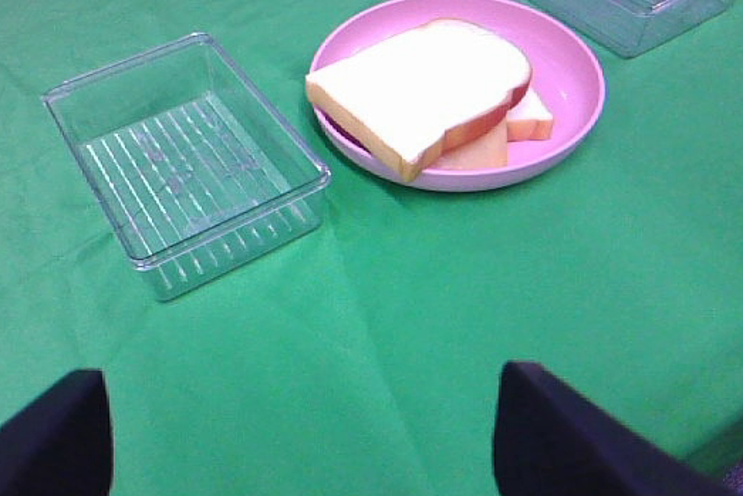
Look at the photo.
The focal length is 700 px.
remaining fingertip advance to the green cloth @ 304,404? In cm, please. 23 centimeters
